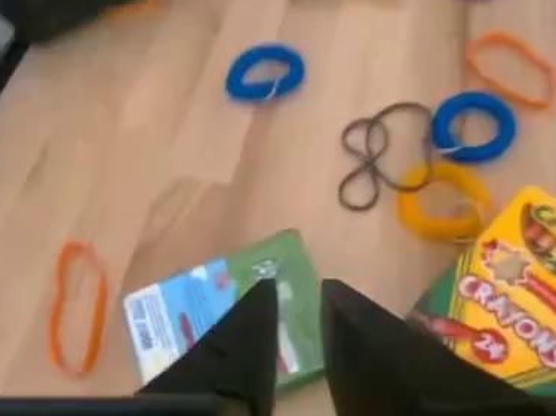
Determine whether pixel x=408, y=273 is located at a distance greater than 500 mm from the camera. nope
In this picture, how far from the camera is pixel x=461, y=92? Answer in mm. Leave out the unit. 324
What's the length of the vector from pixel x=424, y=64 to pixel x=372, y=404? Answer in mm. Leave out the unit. 306
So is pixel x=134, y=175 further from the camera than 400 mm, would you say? nope
